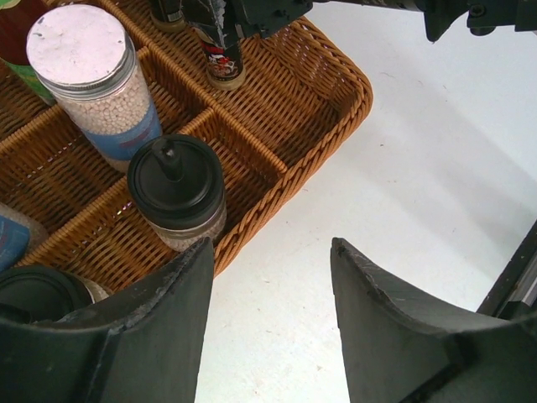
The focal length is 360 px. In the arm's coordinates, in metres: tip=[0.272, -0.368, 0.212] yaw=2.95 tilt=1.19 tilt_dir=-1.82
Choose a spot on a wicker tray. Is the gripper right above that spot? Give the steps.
Wicker tray: at (274, 126)
Going straight down, the gripper lands at: (244, 285)
Gap right in the picture ~ 0.027 m
Gap up in the picture ~ 0.161 m
Picture right, in the arm's axes = (cos(yaw), sin(yaw)) = (cos(2.95), sin(2.95)) = (-0.982, 0.190)
Picture up, in the arm's axes = (-sin(yaw), cos(yaw)) = (-0.190, -0.982)
Move = gap right * picture right + gap up * picture up = 0.027 * (-0.982, 0.190) + 0.161 * (-0.190, -0.982) = (-0.057, -0.153) m
Goal = tip + move = (0.272, -0.368) + (-0.057, -0.153) = (0.215, -0.521) m
Length of the move = sqrt((-0.057)**2 + (-0.153)**2) = 0.163 m
Lined up (within 0.02 m)? 0.163 >= 0.02, so no
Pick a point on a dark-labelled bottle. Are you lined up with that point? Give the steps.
Dark-labelled bottle: at (2, 18)
Going straight down, the gripper lands at: (244, 285)
Gap right in the picture ~ -0.170 m
Gap up in the picture ~ 0.157 m
Picture right, in the arm's axes = (cos(yaw), sin(yaw)) = (cos(2.95), sin(2.95)) = (-0.982, 0.190)
Picture up, in the arm's axes = (-sin(yaw), cos(yaw)) = (-0.190, -0.982)
Move = gap right * picture right + gap up * picture up = -0.170 * (-0.982, 0.190) + 0.157 * (-0.190, -0.982) = (0.137, -0.186) m
Goal = tip + move = (0.272, -0.368) + (0.137, -0.186) = (0.409, -0.554) m
Length of the move = sqrt(0.137**2 + (-0.186)**2) = 0.231 m
Lined up (within 0.02 m)? 0.231 >= 0.02, so no
